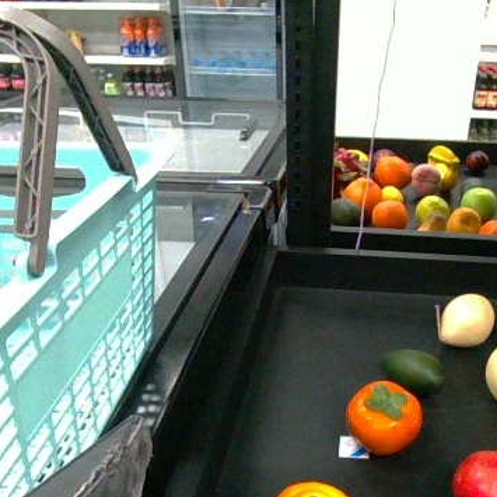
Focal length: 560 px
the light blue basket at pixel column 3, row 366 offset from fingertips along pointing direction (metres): 0.156
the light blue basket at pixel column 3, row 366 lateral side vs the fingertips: left
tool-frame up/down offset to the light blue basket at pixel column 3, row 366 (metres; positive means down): 0.091
